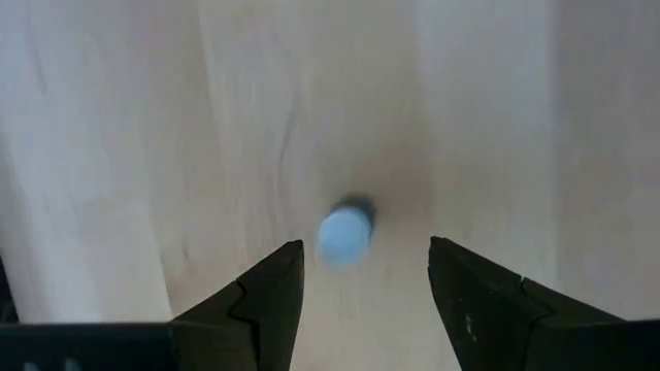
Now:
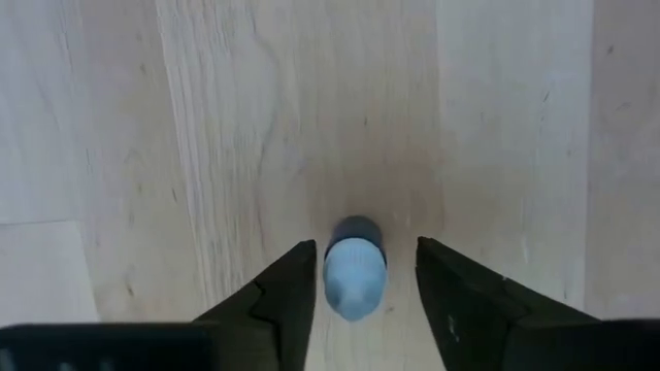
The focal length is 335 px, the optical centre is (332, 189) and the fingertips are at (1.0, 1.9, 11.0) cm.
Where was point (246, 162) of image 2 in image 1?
[272, 152]
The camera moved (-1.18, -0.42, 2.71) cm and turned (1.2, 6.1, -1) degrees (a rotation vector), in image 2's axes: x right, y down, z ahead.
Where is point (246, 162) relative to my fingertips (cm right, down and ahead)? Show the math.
Same point in image 1: (272, 152)
Lens distortion: small, but the shift is too small to rely on once the turn is undone
Estimated depth ≈ 11.1 cm
Right of the camera = (x - centre x) * depth / focal length = (246 - 332) * 11.1 / 335 = -2.8 cm
Down from the camera = (y - centre y) * depth / focal length = (162 - 189) * 11.1 / 335 = -0.9 cm
From the fingertips = (right, down, depth) - fingertips = (-2.8, -0.9, 11.1) - (1.0, 1.9, 11.0) = (-3.8, -2.8, 0.1) cm
Would the fingertips close on that exact spot? no
